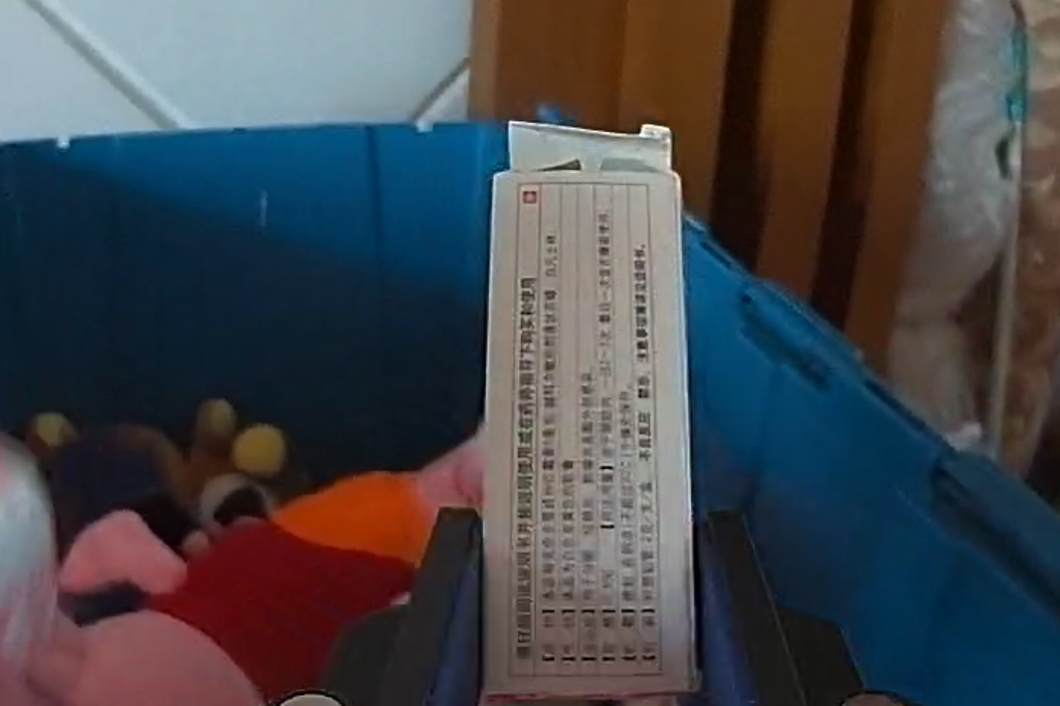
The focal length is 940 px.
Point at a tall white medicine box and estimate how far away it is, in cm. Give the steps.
Location: (591, 381)
Edges: (484, 413), (687, 409)
Apparent span = sqrt((687 - 484)^2 + (413 - 409)^2) = 203 px
Actual span ≈ 2.6 cm
Depth = focal length * actual span / apparent span = 940 * 2.6 / 203 = 12.0 cm
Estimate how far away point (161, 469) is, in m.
0.484
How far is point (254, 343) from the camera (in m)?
0.566
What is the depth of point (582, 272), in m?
0.123
